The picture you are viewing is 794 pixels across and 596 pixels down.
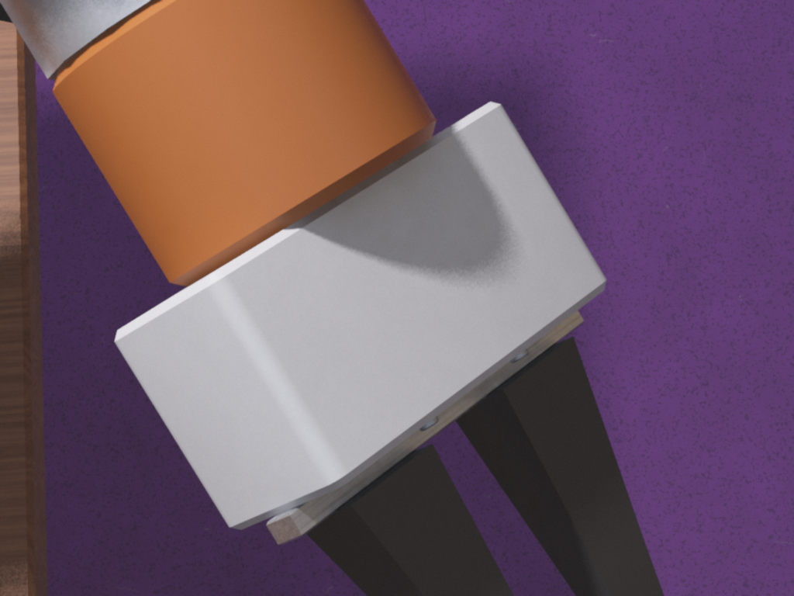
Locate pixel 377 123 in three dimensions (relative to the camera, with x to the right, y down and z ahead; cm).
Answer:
(-0.4, -3.8, 49.1)

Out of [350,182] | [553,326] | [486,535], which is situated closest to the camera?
[350,182]

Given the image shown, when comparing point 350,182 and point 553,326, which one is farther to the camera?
point 553,326

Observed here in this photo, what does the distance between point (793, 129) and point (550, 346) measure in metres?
0.867

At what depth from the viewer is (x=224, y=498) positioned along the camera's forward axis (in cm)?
50.0

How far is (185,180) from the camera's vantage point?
487mm

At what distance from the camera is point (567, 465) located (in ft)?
1.741

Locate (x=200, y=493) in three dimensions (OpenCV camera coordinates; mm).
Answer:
(-114, 113, 1299)

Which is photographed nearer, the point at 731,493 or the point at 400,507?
the point at 400,507

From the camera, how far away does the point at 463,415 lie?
0.536 m

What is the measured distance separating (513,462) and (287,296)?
0.276ft

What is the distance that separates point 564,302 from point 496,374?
2.4 cm

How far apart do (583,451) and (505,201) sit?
6.3 cm

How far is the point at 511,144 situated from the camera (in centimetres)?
53.1

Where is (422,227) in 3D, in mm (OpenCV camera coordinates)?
(6, -16, 507)

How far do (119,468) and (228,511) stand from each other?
814 millimetres

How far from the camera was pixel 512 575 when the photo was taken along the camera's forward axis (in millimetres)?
1286

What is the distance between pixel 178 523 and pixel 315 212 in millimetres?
823

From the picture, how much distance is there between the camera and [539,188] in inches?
20.96

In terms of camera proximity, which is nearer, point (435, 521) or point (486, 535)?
point (435, 521)

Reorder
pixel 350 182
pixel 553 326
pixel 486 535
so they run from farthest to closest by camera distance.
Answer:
pixel 486 535
pixel 553 326
pixel 350 182

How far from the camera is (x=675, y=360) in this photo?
1.329m

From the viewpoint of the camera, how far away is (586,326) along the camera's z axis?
1335mm
